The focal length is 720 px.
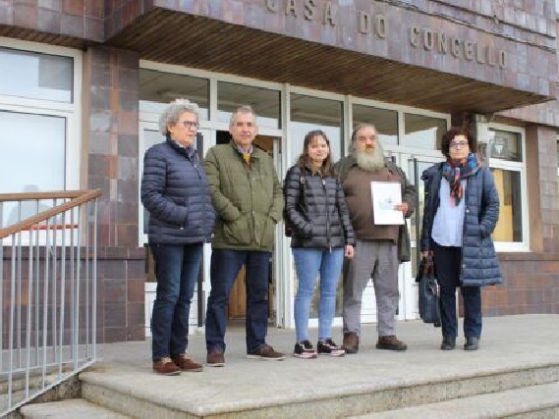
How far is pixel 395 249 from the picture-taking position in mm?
5296

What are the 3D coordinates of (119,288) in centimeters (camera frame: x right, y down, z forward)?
(-138, 69, 619)

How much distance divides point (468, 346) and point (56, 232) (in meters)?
3.01

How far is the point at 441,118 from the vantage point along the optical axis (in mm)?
9213

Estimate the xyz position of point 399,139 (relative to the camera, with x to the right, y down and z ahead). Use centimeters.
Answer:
(147, -85, 874)

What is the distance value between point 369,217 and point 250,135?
44.2 inches

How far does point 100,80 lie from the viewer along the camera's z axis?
20.8ft

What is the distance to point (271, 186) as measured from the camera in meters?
4.69

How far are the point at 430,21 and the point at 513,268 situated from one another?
3.58m

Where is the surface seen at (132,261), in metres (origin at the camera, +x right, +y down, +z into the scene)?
(-1.29, 0.46, 6.27)

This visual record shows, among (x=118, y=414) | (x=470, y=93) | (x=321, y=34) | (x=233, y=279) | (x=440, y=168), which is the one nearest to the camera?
(x=118, y=414)

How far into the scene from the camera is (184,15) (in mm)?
5715

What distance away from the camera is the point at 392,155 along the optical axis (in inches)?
342

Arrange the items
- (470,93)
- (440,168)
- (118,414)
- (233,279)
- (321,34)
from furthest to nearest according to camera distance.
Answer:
1. (470,93)
2. (321,34)
3. (440,168)
4. (233,279)
5. (118,414)

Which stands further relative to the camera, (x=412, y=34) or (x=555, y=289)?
(x=555, y=289)

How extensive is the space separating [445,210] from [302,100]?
3165 millimetres

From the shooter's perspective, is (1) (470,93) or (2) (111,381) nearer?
(2) (111,381)

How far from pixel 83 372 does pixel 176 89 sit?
354cm

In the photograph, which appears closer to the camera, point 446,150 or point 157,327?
point 157,327

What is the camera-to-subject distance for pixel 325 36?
6527 mm

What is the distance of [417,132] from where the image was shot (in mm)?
9006

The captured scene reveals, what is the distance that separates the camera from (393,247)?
17.3 ft

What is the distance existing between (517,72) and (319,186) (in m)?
4.29
